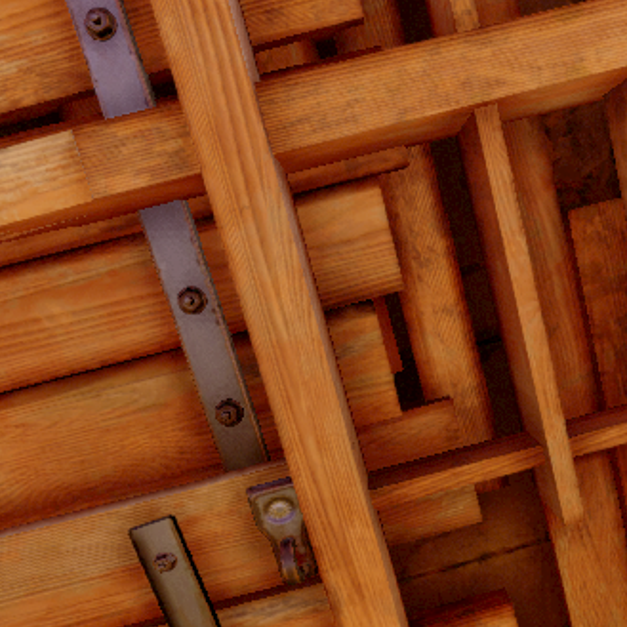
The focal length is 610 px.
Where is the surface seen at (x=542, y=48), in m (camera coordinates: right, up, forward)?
(0.45, 0.51, 1.19)

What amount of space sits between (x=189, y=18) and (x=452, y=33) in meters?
0.52

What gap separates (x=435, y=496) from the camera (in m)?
1.50

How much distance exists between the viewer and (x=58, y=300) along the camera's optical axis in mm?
1541

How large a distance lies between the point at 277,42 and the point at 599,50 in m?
0.71

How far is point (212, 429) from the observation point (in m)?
1.51

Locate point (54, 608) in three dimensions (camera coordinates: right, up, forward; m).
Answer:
(-0.53, -0.62, 1.30)

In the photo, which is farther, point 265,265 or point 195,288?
point 195,288

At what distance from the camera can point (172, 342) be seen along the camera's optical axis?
5.01 feet

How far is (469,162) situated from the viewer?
4.60 feet

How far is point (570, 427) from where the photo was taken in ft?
4.56

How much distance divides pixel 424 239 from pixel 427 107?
37 cm

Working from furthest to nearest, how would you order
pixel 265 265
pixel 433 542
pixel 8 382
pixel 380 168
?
pixel 433 542 > pixel 8 382 > pixel 380 168 > pixel 265 265

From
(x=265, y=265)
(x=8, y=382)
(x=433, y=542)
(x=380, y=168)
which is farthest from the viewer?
(x=433, y=542)

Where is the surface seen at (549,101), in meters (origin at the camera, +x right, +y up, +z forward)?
(0.53, 0.47, 1.35)

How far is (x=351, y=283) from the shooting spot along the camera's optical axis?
1487 mm

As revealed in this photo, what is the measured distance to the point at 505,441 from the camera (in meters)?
1.43

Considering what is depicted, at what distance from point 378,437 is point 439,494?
0.22 metres

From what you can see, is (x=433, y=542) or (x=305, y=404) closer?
(x=305, y=404)

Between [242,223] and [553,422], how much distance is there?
0.78m

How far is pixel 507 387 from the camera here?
1.62 metres

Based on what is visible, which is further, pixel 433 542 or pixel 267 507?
pixel 433 542

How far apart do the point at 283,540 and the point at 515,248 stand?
774mm
